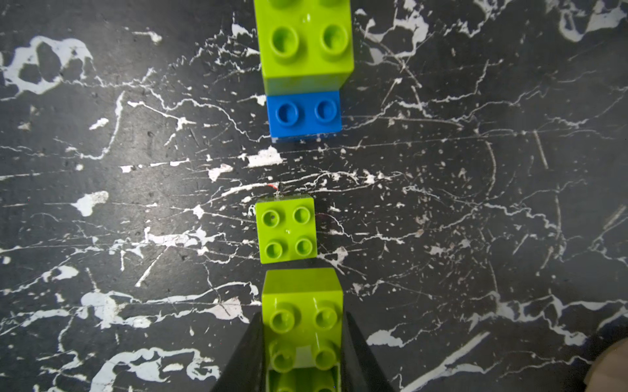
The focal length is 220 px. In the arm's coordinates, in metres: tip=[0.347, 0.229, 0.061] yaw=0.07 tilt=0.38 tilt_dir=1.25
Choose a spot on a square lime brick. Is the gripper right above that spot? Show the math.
Square lime brick: pixel (284, 217)
Spot straight below the gripper: (306, 324)
Offset right in the image ≈ -0.007 m
Offset up in the image ≈ 0.038 m
Image right, in the arm's axes = (cos(yaw), sin(yaw)) = (cos(0.07), sin(0.07)) = (0.998, 0.070)
Image up, in the arm's axes = (-sin(yaw), cos(yaw)) = (-0.070, 0.998)
Move = offset right × image right + offset up × image up = -0.007 × (0.998, 0.070) + 0.038 × (-0.070, 0.998) = (-0.010, 0.037) m
New position = tip + move = (0.347, 0.229) + (-0.010, 0.037) = (0.337, 0.266) m
Length of the move = √((-0.010)² + 0.037²) = 0.038 m
Lined up (within 0.02 m)? 0.038 ≥ 0.02, so no
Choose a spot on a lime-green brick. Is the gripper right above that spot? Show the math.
Lime-green brick: pixel (304, 29)
Spot straight below the gripper: (306, 324)
Offset right in the image ≈ -0.003 m
Offset up in the image ≈ 0.104 m
Image right, in the arm's axes = (cos(yaw), sin(yaw)) = (cos(0.07), sin(0.07)) = (0.998, 0.070)
Image up, in the arm's axes = (-sin(yaw), cos(yaw)) = (-0.070, 0.998)
Move = offset right × image right + offset up × image up = -0.003 × (0.998, 0.070) + 0.104 × (-0.070, 0.998) = (-0.010, 0.104) m
New position = tip + move = (0.347, 0.229) + (-0.010, 0.104) = (0.337, 0.333) m
Length of the move = √((-0.010)² + 0.104²) = 0.104 m
Lined up (within 0.02 m)? 0.104 ≥ 0.02, so no
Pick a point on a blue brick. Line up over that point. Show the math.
Blue brick: pixel (302, 115)
Spot straight below the gripper: (306, 324)
Offset right in the image ≈ -0.001 m
Offset up in the image ≈ 0.083 m
Image right, in the arm's axes = (cos(yaw), sin(yaw)) = (cos(0.07), sin(0.07)) = (0.998, 0.070)
Image up, in the arm's axes = (-sin(yaw), cos(yaw)) = (-0.070, 0.998)
Move = offset right × image right + offset up × image up = -0.001 × (0.998, 0.070) + 0.083 × (-0.070, 0.998) = (-0.007, 0.083) m
New position = tip + move = (0.347, 0.229) + (-0.007, 0.083) = (0.340, 0.312) m
Length of the move = √((-0.007)² + 0.083²) = 0.083 m
Lined up to begin with (within 0.02 m)? 0.083 ≥ 0.02, so no
